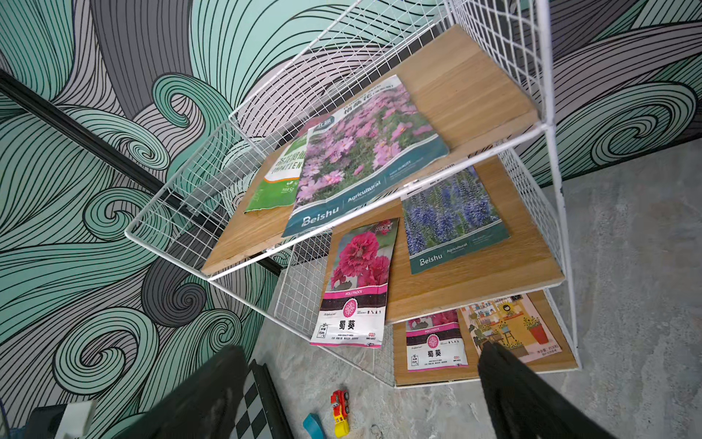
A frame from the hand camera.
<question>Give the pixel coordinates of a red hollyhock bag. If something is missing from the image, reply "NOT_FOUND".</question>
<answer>(361, 273)</answer>
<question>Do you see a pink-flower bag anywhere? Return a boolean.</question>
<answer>true</answer>
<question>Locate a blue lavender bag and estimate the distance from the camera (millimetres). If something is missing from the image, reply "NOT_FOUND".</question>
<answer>(448, 217), 306 mm</answer>
